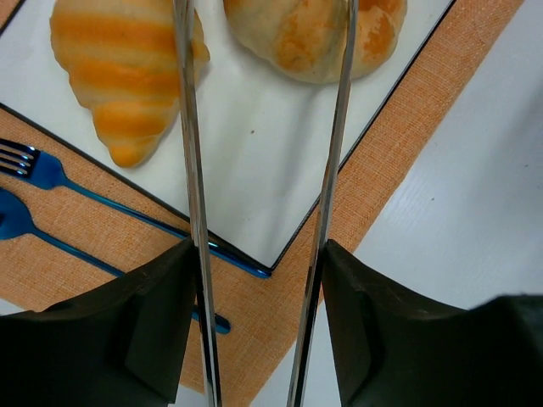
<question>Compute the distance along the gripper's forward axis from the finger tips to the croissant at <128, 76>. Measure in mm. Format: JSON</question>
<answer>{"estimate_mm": 82}</answer>
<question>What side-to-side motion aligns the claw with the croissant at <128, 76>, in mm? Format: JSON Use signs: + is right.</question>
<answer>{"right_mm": -70}</answer>
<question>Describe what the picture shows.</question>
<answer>A gripper's two metal fingers reach over a white, dark-edged tray holding golden-brown bread, with a blue fork and spoon on an orange-brown mat set on a white surface.</answer>
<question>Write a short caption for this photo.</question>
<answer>Gripper above bread and blue cutlery</answer>
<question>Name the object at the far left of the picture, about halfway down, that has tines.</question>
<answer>It is a shiny blue metal fork.</answer>
